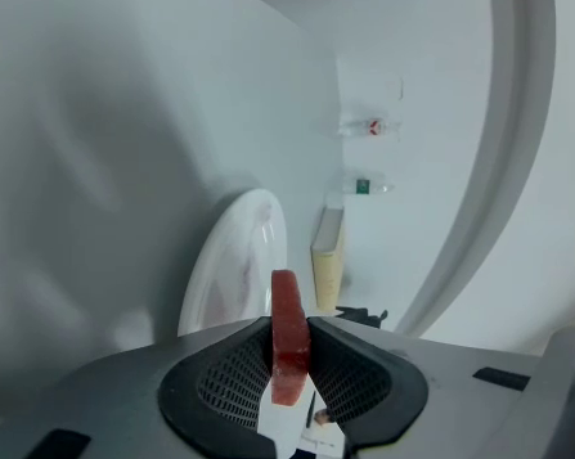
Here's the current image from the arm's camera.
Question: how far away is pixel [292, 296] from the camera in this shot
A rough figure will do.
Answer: 4 in

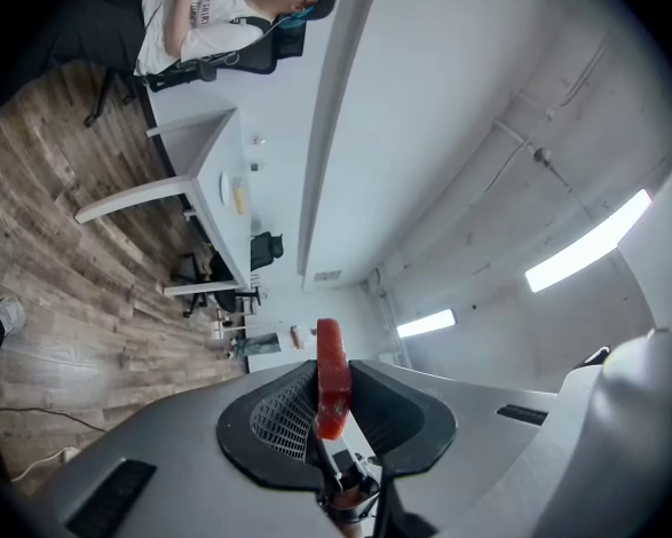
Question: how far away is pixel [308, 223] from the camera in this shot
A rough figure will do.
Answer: 89 in

